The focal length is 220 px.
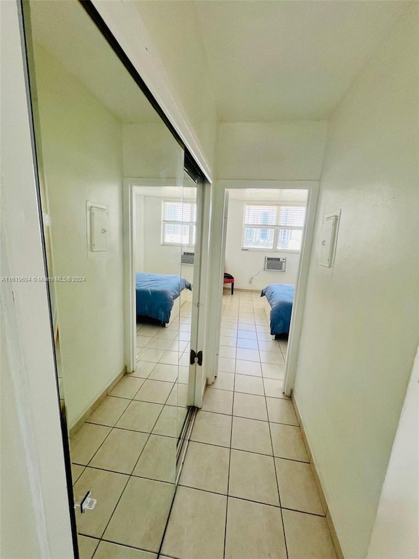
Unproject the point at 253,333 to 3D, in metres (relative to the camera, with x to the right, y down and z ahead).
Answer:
(0.75, 0.93, 3.80)

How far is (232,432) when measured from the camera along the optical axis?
185cm

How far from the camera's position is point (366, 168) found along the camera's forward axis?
4.07ft

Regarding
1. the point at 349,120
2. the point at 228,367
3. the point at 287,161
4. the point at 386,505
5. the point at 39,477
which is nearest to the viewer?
the point at 39,477

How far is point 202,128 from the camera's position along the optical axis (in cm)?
141

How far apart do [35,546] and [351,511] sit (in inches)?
53.3

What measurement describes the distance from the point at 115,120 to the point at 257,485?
7.09 ft

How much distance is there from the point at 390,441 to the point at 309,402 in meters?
1.03

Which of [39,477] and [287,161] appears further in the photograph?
[287,161]

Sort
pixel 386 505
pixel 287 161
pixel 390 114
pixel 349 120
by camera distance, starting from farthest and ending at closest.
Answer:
pixel 287 161, pixel 349 120, pixel 390 114, pixel 386 505

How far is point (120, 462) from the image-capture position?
40.1 inches

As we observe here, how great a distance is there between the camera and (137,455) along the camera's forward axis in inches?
44.7

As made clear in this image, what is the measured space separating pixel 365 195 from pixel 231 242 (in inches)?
202

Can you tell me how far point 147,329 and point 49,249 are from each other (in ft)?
3.31

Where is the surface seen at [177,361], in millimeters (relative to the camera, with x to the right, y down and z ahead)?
(-246, 622, 1686)

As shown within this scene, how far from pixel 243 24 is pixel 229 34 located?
0.29 ft

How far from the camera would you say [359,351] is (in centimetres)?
114

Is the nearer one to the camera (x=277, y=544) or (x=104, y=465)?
(x=104, y=465)

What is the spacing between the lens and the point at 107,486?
898 mm

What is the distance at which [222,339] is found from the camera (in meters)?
3.49

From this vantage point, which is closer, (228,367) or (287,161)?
(287,161)

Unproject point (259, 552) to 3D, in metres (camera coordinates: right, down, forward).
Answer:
(0.26, 1.42, 1.15)

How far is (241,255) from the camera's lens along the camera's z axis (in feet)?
20.9
